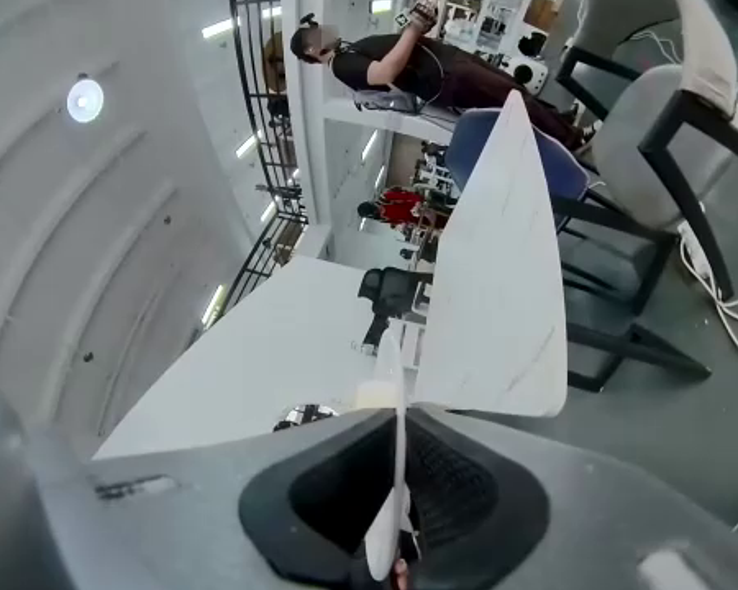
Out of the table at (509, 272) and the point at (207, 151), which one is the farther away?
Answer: the point at (207, 151)
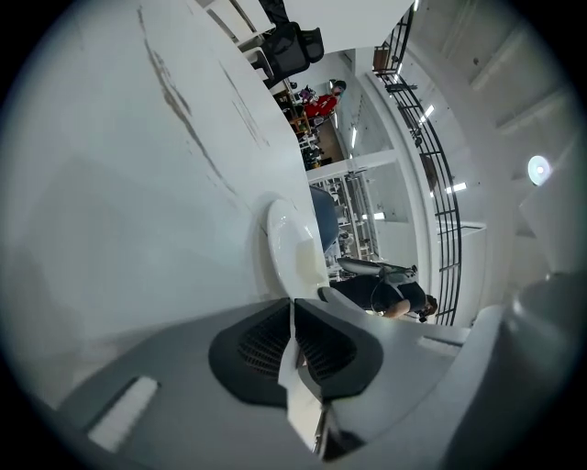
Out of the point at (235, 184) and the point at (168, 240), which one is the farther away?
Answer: the point at (235, 184)
